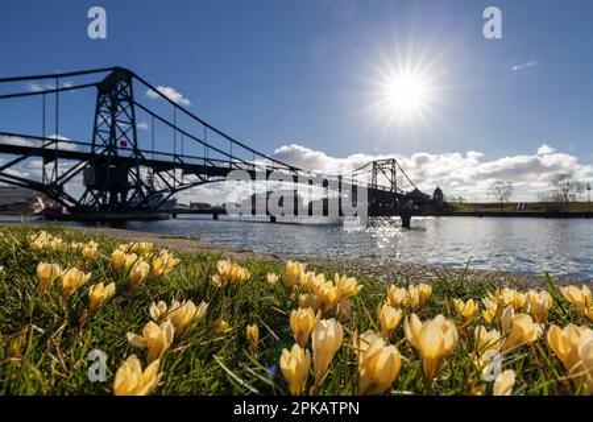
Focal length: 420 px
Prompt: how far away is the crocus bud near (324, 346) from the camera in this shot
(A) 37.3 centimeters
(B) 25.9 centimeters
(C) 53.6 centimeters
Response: (B) 25.9 centimeters

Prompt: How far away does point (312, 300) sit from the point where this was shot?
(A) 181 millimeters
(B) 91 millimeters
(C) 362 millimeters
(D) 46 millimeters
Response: (C) 362 millimeters

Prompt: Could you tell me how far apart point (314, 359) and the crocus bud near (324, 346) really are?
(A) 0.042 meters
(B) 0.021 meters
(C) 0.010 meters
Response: (C) 0.010 meters

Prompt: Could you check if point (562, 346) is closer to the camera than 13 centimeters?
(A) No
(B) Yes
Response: (A) No

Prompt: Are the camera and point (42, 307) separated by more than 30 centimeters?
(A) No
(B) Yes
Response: (B) Yes

